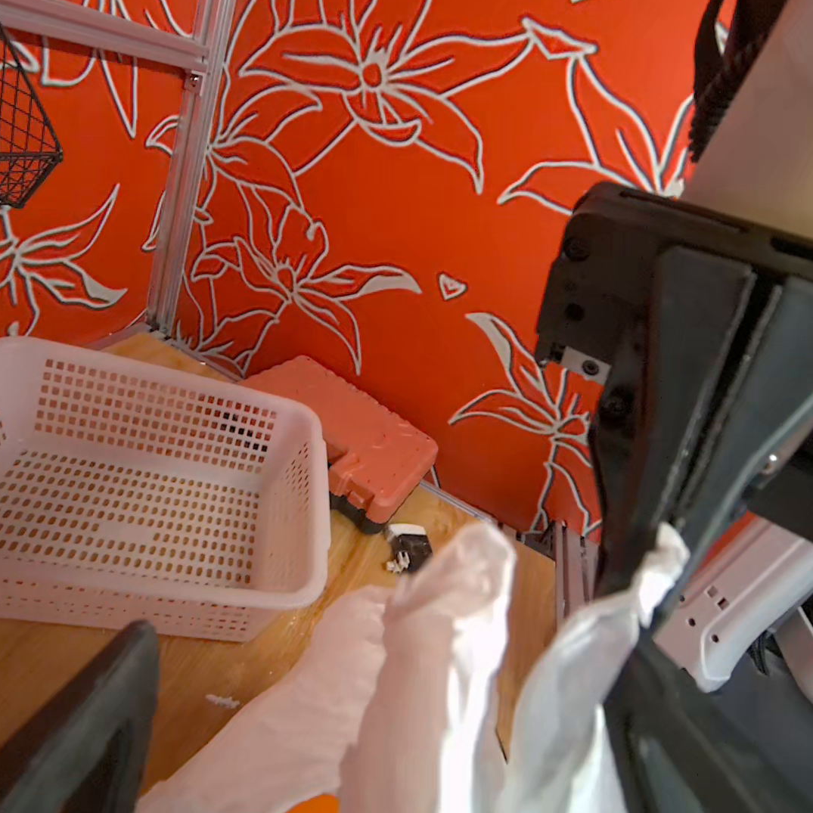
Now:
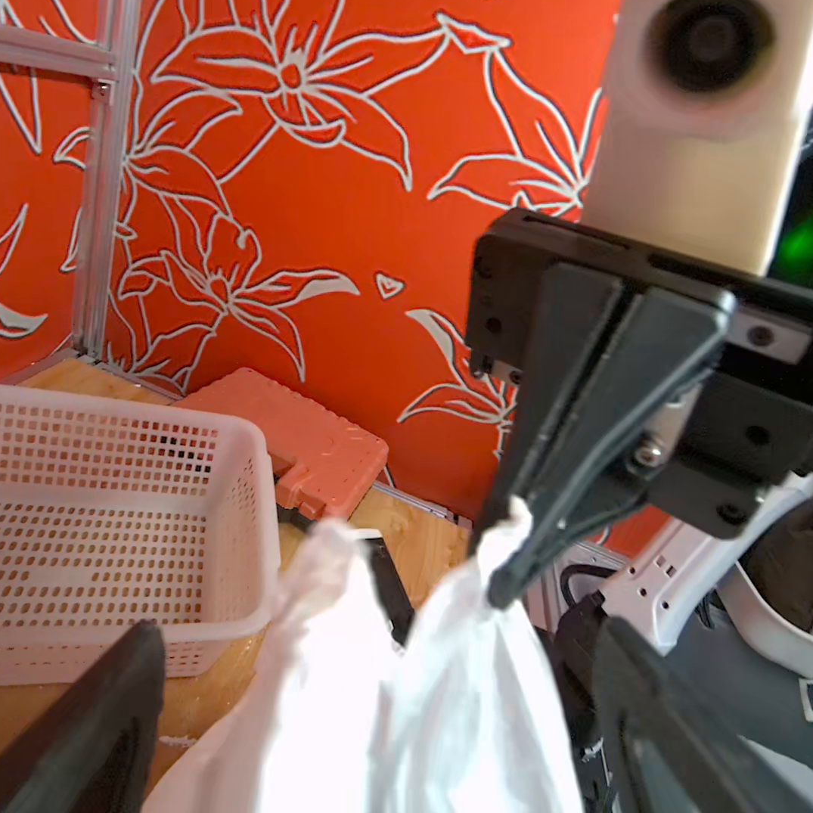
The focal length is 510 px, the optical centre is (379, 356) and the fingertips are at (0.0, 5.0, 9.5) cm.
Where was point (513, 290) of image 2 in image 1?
[603, 273]
